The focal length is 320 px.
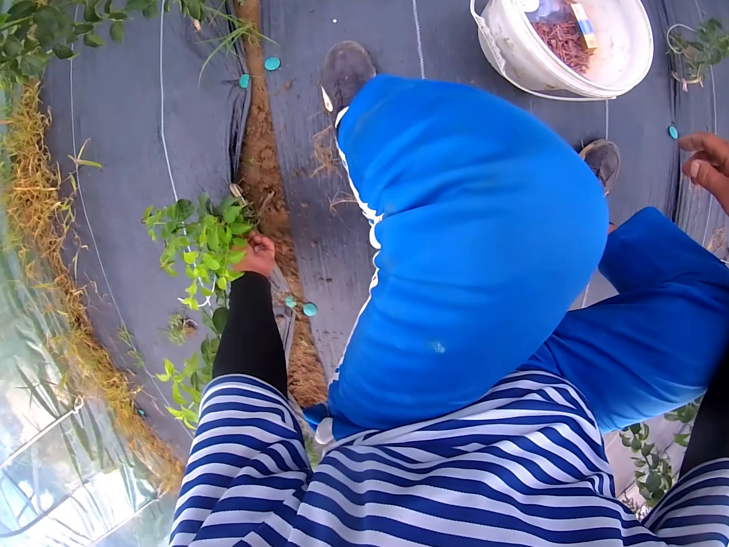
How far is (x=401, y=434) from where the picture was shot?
26.4cm

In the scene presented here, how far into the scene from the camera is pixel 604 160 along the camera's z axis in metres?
0.45

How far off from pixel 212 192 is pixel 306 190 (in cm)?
21.0

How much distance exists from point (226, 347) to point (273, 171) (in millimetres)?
370

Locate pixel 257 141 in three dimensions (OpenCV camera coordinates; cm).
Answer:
(-21.4, -26.3, 57.1)

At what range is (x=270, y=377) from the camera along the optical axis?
0.37m

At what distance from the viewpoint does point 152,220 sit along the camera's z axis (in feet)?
1.42

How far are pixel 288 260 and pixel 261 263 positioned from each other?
166 millimetres

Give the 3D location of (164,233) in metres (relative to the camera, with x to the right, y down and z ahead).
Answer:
(-0.330, -0.065, 0.445)

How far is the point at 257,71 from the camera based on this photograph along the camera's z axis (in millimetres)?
505

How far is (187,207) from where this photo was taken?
1.519 ft

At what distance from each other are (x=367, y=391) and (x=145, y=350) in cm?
87.9

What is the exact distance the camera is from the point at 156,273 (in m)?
0.70

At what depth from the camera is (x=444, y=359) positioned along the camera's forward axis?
0.614 feet

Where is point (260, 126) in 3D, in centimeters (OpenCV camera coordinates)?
(-20.4, -28.7, 54.9)

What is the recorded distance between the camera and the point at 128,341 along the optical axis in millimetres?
808
